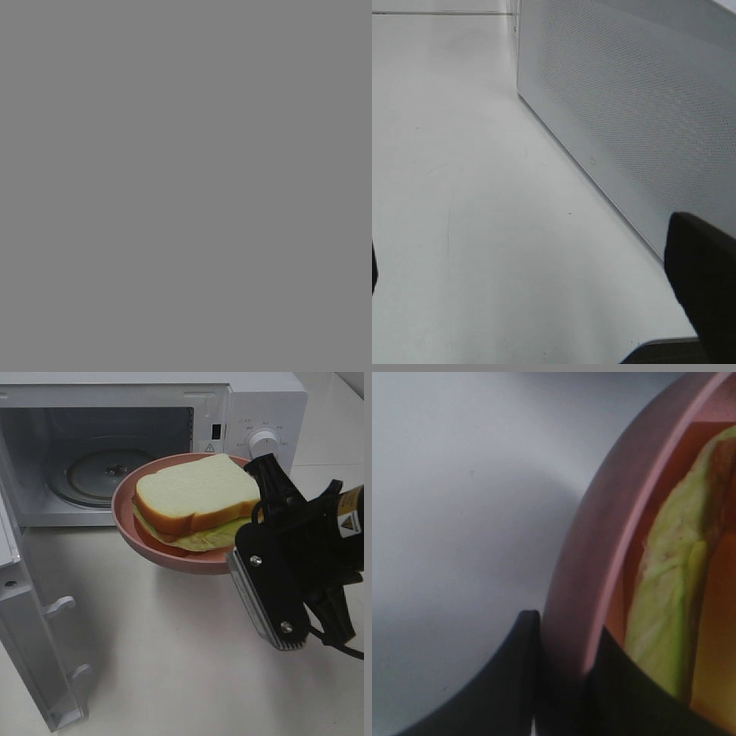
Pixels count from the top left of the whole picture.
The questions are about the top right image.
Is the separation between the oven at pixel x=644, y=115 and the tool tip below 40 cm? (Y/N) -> Y
